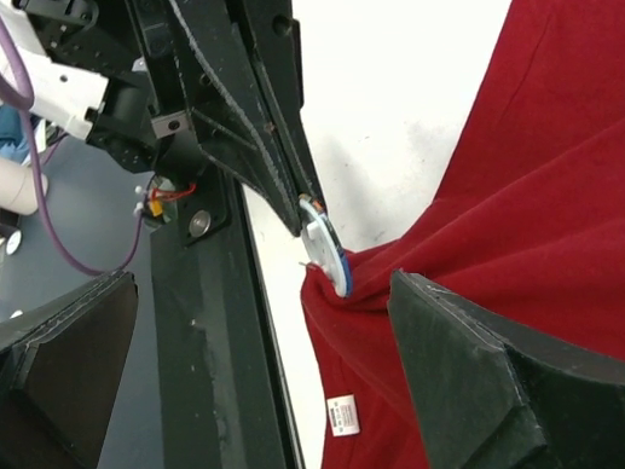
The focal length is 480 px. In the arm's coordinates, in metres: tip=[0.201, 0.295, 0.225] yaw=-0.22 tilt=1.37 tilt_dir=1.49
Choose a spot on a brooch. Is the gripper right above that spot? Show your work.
Brooch: pixel (323, 252)
Spot straight below the gripper: (457, 356)
Error right in the image ≈ 0.007 m, after correcting for the viewing angle (in raw pixels, the point is left of the landing spot)
Error up in the image ≈ 0.013 m
Image right, in the arm's axes = (cos(yaw), sin(yaw)) = (cos(-0.22), sin(-0.22)) = (0.976, -0.218)
Image up, in the arm's axes = (-sin(yaw), cos(yaw)) = (0.218, 0.976)
Move = error right × image right + error up × image up = 0.007 × (0.976, -0.218) + 0.013 × (0.218, 0.976) = (0.010, 0.011) m
Target = tip + move = (0.201, 0.295) + (0.010, 0.011) = (0.211, 0.306) m
Distance to move = √(0.010² + 0.011²) = 0.015 m
Lined up (within 0.02 m)? 0.015 < 0.02, so yes
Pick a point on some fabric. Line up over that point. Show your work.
Fabric: pixel (508, 221)
Spot straight below the gripper: (457, 356)
Error right in the image ≈ 0.051 m
Error up in the image ≈ 0.081 m
Image right, in the arm's axes = (cos(yaw), sin(yaw)) = (cos(-0.22), sin(-0.22)) = (0.976, -0.218)
Image up, in the arm's axes = (-sin(yaw), cos(yaw)) = (0.218, 0.976)
Move = error right × image right + error up × image up = 0.051 × (0.976, -0.218) + 0.081 × (0.218, 0.976) = (0.067, 0.068) m
Target = tip + move = (0.201, 0.295) + (0.067, 0.068) = (0.268, 0.363) m
Distance to move = √(0.067² + 0.068²) = 0.095 m
Already lined up (within 0.02 m)? 0.095 ≥ 0.02, so no
